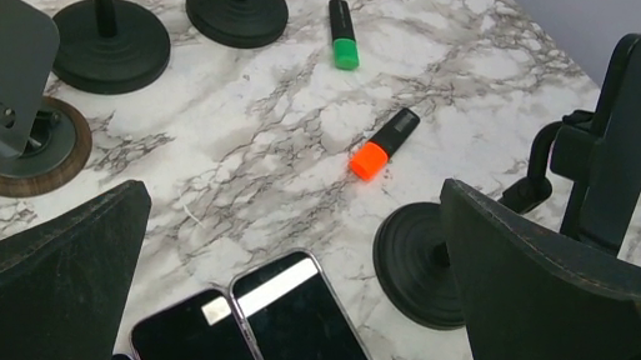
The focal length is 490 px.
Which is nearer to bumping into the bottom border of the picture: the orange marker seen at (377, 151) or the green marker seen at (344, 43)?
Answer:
the orange marker
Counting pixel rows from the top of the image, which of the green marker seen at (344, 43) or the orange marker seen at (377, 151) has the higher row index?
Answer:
the orange marker
